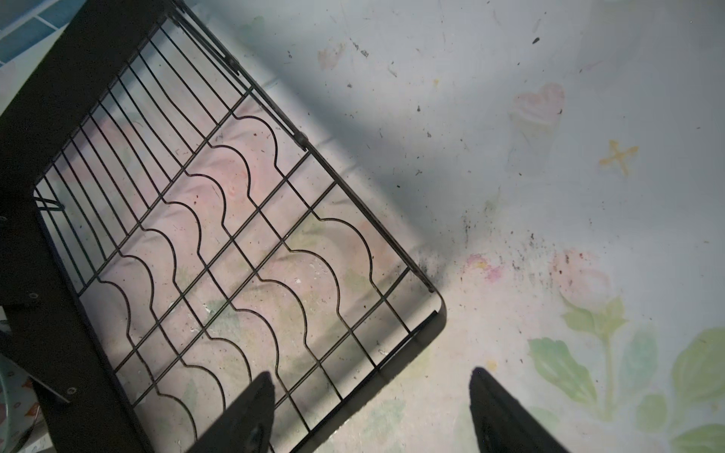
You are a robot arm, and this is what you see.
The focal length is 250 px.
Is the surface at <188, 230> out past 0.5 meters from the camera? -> No.
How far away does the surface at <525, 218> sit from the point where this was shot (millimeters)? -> Close to 199 millimeters.
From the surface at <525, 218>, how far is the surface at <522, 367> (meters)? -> Somewhere around 0.106 meters.
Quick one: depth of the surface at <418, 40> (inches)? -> 9.2 inches from the camera.
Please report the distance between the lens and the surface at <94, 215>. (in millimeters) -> It's roughly 289 millimeters from the lens.
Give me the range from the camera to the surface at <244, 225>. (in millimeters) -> About 241 millimeters.
